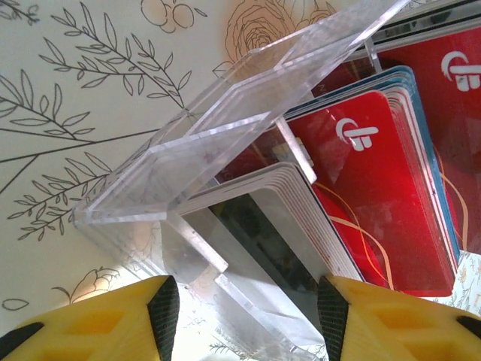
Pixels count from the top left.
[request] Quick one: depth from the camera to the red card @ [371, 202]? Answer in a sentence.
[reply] The red card @ [371, 202] is at a depth of 3.8 in.
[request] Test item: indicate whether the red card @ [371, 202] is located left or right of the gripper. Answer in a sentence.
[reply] To line up with the red card @ [371, 202], the gripper must shift right.
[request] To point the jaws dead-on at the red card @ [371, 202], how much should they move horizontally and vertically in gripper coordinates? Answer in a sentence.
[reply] To center the red card @ [371, 202] on the tool axis, the gripper moves 1.6 in right and 0.9 in up.
